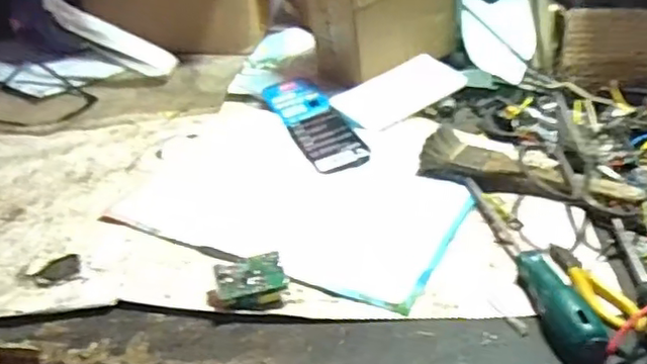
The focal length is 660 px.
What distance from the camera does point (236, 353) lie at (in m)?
0.436

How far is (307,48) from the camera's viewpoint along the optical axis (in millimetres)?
823

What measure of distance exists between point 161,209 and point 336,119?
0.201 metres

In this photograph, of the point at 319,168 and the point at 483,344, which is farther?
the point at 319,168

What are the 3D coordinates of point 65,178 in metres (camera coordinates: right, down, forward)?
(-0.242, -0.003, 0.630)

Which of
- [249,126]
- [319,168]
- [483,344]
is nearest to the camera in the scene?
[483,344]

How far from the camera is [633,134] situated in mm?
598

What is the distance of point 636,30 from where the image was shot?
2.110 ft

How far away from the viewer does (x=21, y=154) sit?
664 mm

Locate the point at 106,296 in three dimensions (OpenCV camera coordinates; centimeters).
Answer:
(-15.6, 8.3, 48.2)

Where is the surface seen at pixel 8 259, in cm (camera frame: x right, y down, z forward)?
(-24.6, 6.1, 52.8)

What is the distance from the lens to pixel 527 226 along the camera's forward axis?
0.529 meters

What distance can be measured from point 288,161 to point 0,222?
0.250 meters

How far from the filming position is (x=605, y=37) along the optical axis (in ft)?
2.134

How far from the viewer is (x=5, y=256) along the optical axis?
0.530 meters

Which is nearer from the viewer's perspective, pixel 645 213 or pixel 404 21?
pixel 645 213

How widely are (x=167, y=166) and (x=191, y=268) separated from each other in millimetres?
160

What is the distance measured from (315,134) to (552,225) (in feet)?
0.802

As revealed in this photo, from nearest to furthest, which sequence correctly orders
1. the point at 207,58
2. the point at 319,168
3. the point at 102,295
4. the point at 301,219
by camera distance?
the point at 102,295 → the point at 301,219 → the point at 319,168 → the point at 207,58

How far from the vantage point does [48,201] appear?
1.956 ft

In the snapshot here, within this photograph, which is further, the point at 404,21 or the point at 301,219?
the point at 404,21

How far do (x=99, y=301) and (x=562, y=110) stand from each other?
47.1 cm

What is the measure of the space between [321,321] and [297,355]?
0.032 m
